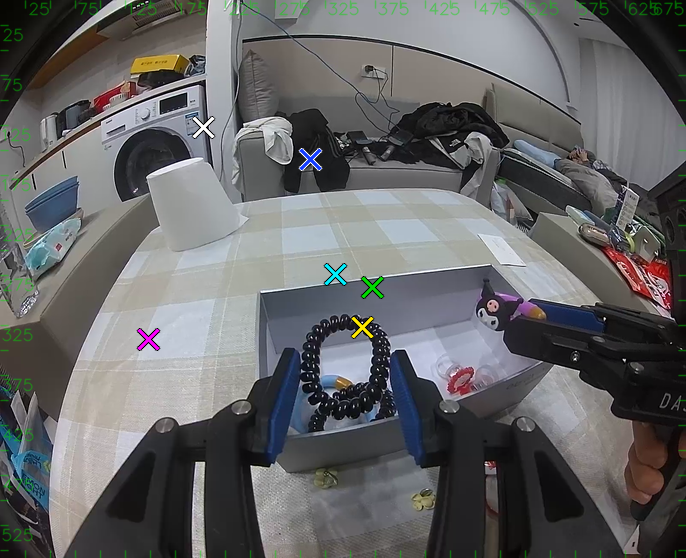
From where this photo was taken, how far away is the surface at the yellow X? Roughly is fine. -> about 138 mm
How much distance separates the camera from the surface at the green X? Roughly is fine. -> about 177 mm
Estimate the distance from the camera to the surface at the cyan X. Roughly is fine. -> about 286 mm
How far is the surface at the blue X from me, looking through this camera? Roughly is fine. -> about 1042 mm
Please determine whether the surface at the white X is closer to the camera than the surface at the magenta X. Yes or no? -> no
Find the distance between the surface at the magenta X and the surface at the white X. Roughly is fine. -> about 1193 mm
